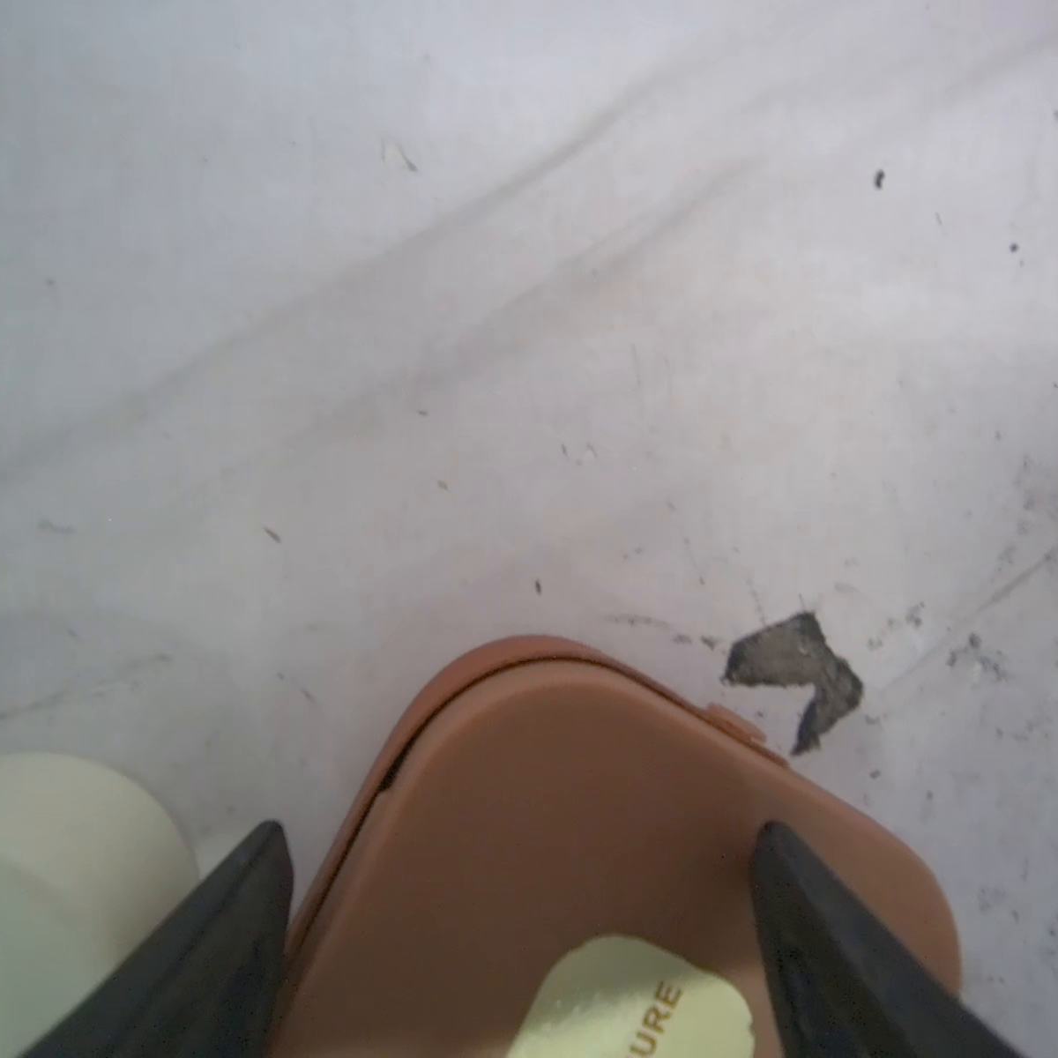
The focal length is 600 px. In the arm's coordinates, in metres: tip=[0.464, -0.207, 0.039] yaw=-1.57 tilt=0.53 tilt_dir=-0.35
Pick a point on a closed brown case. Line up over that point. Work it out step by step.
Closed brown case: at (566, 733)
Spot straight below the gripper: (531, 858)
Error right in the picture ≈ 0.004 m
Error up in the picture ≈ 0.020 m
Picture right, in the arm's axes = (cos(yaw), sin(yaw)) = (cos(-1.57), sin(-1.57)) = (0.001, -1.000)
Picture up, in the arm's axes = (-sin(yaw), cos(yaw)) = (1.000, 0.001)
Move = error right · picture right + error up · picture up = 0.004 · (0.001, -1.000) + 0.020 · (1.000, 0.001) = (0.020, -0.004) m
Goal = tip + move = (0.464, -0.207) + (0.020, -0.004) = (0.484, -0.211) m
Distance to move = √(0.020² + (-0.004)²) = 0.02040 m
Lined up before the move (within 0.02 m)? 0.02040 ≥ 0.02, so no
